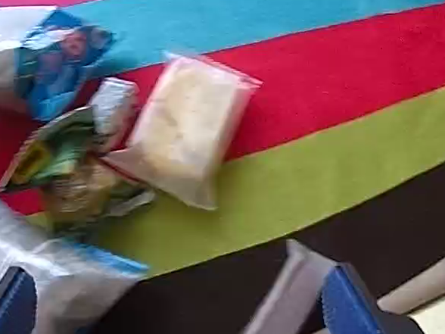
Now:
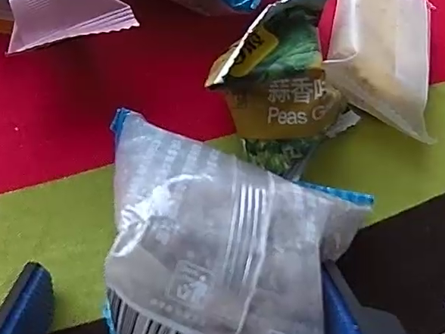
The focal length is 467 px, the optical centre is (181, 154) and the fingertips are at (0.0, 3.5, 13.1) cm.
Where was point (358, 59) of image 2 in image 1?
[144, 147]
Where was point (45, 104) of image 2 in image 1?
out of view
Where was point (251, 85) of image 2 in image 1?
[39, 184]
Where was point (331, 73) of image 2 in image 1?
[119, 161]
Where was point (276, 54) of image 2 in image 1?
[48, 163]
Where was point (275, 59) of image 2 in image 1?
[46, 168]
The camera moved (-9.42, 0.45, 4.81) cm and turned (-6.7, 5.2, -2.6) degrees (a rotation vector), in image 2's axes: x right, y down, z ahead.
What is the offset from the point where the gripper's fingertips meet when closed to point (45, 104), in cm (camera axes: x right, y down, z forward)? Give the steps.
Match in image 1: out of view, so can't triangulate
Estimated depth ≈ 14.6 cm
Right of the camera ≈ -4.4 cm
Down from the camera ≈ -1.6 cm
Offset = (right, down, depth) - fingertips = (-4.4, -1.6, 14.6) - (0.0, 3.5, 13.1) = (-4.4, -5.1, 1.5) cm
If I closed now, would that point be between the fingertips? no
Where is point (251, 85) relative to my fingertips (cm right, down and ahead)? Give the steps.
Match in image 1: (39, 184)
Lens distortion: small
Corrected for the turn = (39, 184) rotated by (6.7, -5.2, 2.6) degrees = (-9, 122)
Shift in x = -9 - 251 = -260 px
Pixels from centre = -9 - 181 = -190 px
Depth = (focal length * move right - pixels from centre * move ahead) / shift = (467 * (-9.42) - (-190) * 4.81) / (-260) = (-4399.14 - (-913.9)) / (-260) = -3485.24 / (-260) = 13.4 cm
Right of the camera = (x - centre x) * depth / focal length = (251 - 181) * 13.4 / 467 = 2.0 cm
Down from the camera = (y - centre y) * depth / focal length = (85 - 154) * 13.4 / 467 = -2.0 cm
Offset = (right, down, depth) - fingertips = (2.0, -2.0, 13.4) - (0.0, 3.5, 13.1) = (2.0, -5.5, 0.3) cm
If I closed now, would that point be between the fingertips? no
